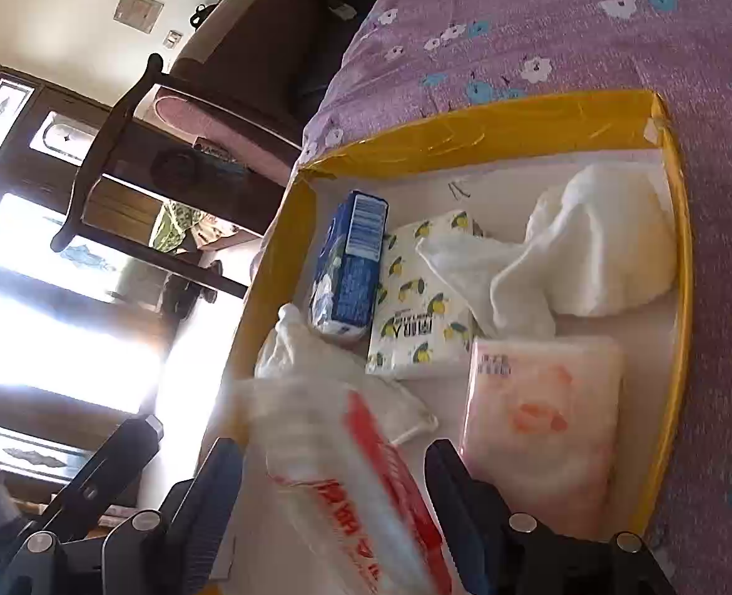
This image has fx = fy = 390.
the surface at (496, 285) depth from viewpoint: 5.2 in.
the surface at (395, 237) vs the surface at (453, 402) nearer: The surface at (453, 402).
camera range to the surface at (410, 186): 8.4 in.
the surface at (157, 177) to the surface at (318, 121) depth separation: 12.5 in.
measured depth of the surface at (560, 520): 3.5 in.
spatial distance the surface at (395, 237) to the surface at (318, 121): 8.6 in.
